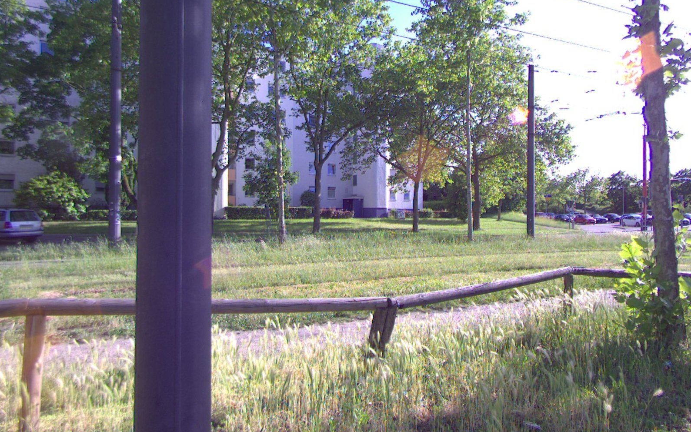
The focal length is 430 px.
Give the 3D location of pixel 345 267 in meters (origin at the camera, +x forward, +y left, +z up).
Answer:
(9.36, -0.01, -1.07)

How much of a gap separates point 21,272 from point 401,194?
53398 mm

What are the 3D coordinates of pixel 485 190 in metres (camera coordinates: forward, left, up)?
(42.28, -13.86, 2.44)

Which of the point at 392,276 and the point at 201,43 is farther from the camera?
the point at 392,276

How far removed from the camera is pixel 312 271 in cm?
890

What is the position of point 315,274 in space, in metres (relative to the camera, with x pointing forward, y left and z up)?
(8.53, 0.59, -1.12)

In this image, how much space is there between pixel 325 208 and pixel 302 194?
3.54 m

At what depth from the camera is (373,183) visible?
169ft

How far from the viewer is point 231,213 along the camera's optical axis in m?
40.5

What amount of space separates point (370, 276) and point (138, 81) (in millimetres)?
7337

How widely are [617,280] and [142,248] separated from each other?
1197 centimetres

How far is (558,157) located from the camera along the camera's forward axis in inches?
1326

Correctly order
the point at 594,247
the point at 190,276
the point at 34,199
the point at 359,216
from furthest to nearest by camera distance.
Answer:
the point at 359,216
the point at 34,199
the point at 594,247
the point at 190,276

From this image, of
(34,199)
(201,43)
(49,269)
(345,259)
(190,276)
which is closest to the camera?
(201,43)

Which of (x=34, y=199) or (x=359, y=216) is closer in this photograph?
(x=34, y=199)

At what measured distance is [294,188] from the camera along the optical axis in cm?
4999

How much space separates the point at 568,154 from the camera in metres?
33.4

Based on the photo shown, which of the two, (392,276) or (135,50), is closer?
(135,50)

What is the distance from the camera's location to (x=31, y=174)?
35.5m

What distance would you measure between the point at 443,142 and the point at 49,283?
97.6ft

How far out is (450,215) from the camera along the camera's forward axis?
51.9 metres

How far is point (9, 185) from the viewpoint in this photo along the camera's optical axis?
126ft

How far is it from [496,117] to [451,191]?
21.2 meters
